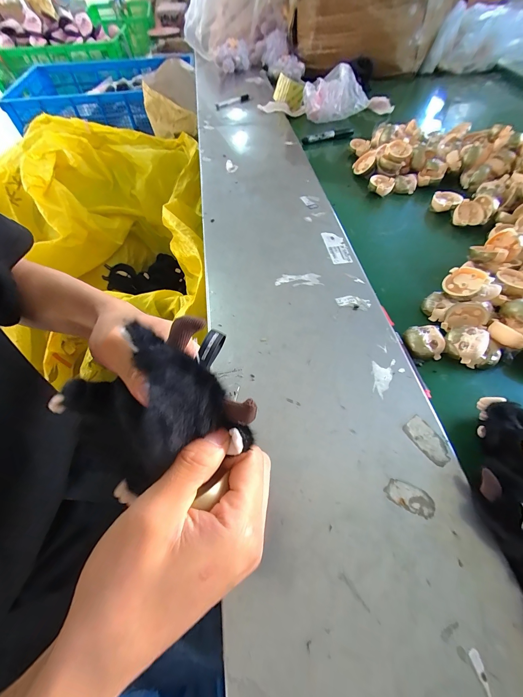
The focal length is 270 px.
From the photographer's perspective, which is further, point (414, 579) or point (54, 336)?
point (54, 336)

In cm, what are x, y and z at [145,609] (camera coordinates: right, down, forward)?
(-5.0, 11.3, 11.8)

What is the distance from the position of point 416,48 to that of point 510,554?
51.91 inches

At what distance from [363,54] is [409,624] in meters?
1.255

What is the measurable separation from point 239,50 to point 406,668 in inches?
53.04

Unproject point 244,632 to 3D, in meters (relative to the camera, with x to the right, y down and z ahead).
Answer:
(-0.013, 0.217, 0.209)

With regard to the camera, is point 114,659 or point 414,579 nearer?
point 114,659

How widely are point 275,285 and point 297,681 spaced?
395 mm

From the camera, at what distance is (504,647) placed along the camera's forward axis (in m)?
0.200

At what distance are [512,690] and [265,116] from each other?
1.155 meters

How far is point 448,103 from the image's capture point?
1.077 meters

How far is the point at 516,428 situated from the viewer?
25.9cm

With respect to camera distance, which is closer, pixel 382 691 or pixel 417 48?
pixel 382 691

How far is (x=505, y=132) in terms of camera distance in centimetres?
53.0

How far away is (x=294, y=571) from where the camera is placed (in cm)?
22.8

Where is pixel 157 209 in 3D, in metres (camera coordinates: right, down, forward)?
(-0.348, -0.464, 0.910)

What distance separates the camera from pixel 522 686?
191 mm

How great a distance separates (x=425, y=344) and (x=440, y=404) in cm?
7.6

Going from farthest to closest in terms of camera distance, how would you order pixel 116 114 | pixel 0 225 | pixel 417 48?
pixel 116 114, pixel 417 48, pixel 0 225

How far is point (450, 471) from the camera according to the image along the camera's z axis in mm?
266

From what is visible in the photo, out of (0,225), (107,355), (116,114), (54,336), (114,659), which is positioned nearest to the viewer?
(114,659)

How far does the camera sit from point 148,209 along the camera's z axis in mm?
911

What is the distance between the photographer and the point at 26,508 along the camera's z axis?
0.261 metres
